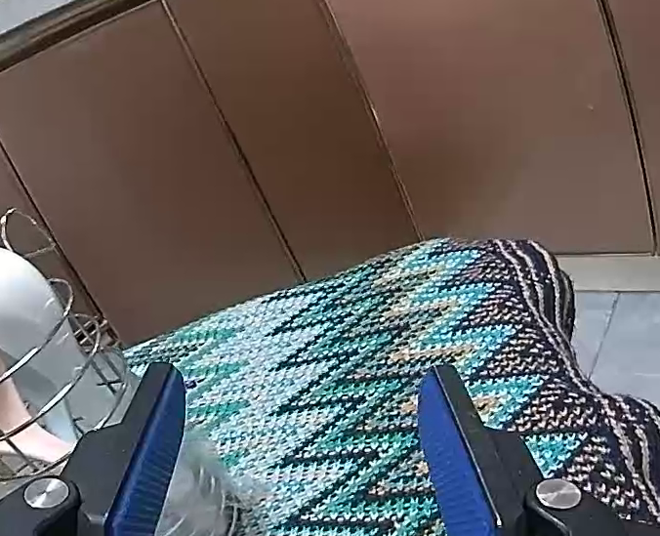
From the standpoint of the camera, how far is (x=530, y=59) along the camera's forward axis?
81.2 cm

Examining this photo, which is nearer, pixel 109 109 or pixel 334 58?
pixel 109 109

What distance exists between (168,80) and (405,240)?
0.557m

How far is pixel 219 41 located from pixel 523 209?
564 millimetres

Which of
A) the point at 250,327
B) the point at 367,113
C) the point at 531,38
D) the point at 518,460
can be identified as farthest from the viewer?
the point at 367,113

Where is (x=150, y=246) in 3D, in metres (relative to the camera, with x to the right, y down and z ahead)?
(-0.222, -0.025, 0.725)

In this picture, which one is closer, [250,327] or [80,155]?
[250,327]

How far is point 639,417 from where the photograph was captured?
0.737ft

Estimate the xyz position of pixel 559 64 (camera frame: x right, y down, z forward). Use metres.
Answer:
(0.336, -0.287, 0.791)

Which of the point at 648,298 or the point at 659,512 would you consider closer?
the point at 659,512

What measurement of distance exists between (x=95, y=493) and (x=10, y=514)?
0.53 inches

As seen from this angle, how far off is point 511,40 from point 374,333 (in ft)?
2.090

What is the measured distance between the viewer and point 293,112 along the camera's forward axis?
2.954ft

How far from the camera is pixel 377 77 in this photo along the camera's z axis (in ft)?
3.234

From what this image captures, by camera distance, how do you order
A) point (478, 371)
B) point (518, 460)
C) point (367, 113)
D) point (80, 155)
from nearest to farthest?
point (518, 460) < point (478, 371) < point (80, 155) < point (367, 113)

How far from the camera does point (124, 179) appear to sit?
692 millimetres

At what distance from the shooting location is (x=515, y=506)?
0.259ft

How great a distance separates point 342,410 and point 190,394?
11.6 centimetres

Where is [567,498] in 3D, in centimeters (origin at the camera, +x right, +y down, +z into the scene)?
(3.4, 3.3, 7.7)

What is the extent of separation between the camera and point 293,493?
0.268 m

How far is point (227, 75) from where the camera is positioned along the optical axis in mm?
805

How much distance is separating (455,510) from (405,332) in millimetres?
252

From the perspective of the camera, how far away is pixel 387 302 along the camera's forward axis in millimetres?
374
